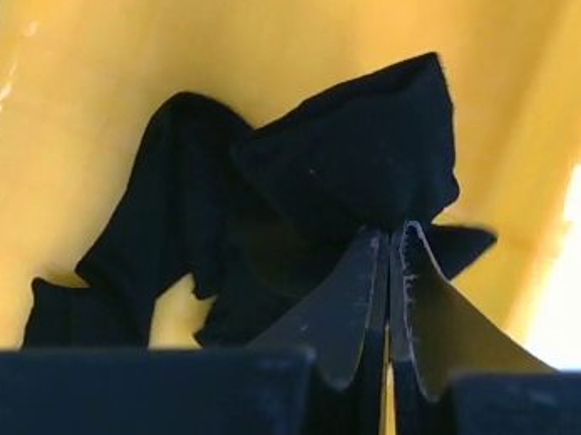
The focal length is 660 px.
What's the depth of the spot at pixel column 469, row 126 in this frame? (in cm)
Around 27.3cm.
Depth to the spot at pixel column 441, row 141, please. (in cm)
14.2cm from the camera.
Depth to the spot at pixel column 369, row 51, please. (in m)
It's 0.270m away.
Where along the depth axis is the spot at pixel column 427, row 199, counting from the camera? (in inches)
Roughly 5.7in.
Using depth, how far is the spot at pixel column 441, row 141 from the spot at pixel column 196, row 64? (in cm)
15.6cm
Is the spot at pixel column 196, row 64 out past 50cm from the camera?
no
